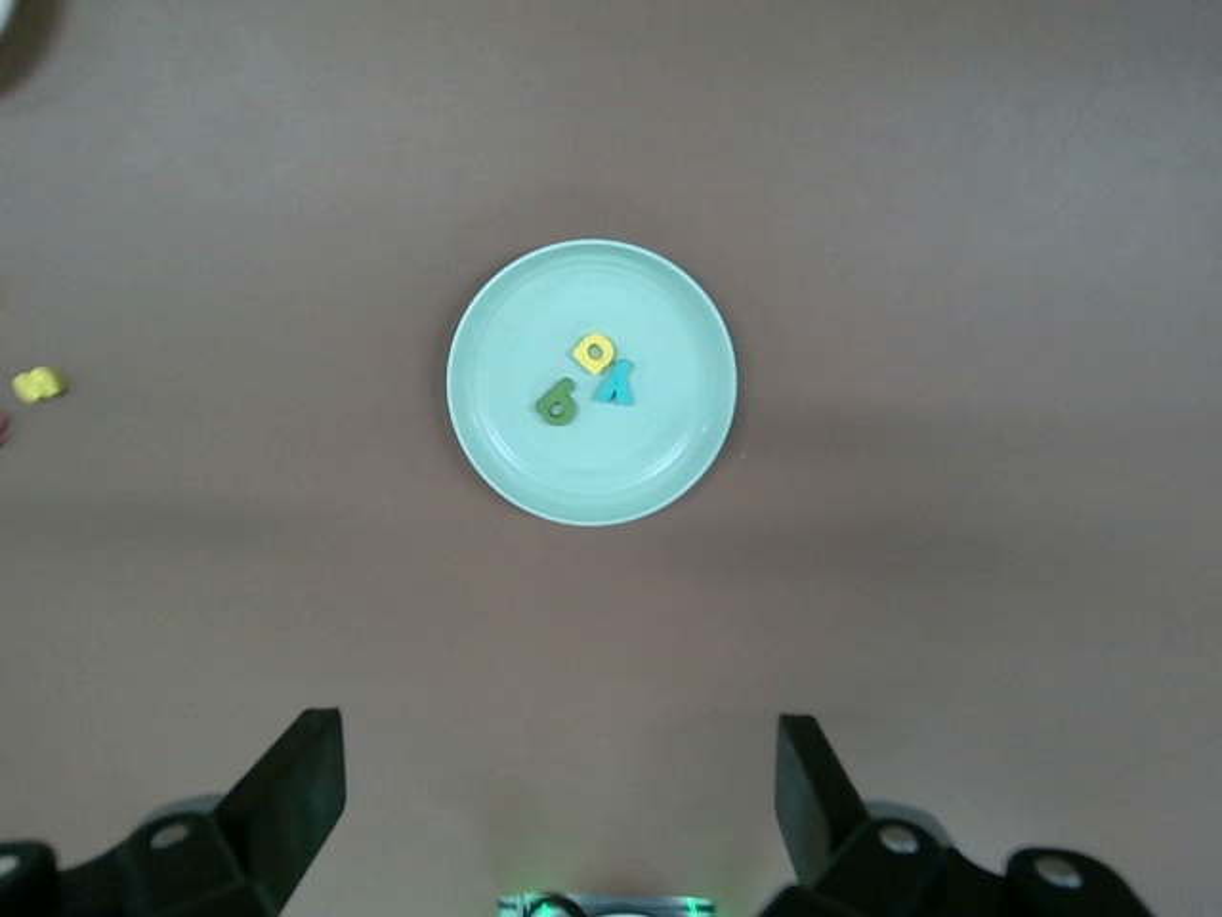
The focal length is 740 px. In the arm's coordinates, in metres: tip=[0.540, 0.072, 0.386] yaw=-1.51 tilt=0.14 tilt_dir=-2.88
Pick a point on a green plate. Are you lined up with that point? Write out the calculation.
Green plate: at (508, 383)
Where the gripper would land: (579, 410)
Error right in the picture ≈ -0.050 m
Error up in the picture ≈ 0.021 m
Picture right, in the arm's axes = (cos(yaw), sin(yaw)) = (cos(-1.51), sin(-1.51)) = (0.061, -0.998)
Picture up, in the arm's axes = (-sin(yaw), cos(yaw)) = (0.998, 0.061)
Move = error right · picture right + error up · picture up = -0.050 · (0.061, -0.998) + 0.021 · (0.998, 0.061) = (0.018, 0.051) m
New position = tip + move = (0.540, 0.072) + (0.018, 0.051) = (0.558, 0.123) m
Distance to move = √(0.018² + 0.051²) = 0.054 m
Lined up (within 0.02 m)? 0.054 ≥ 0.02, so no
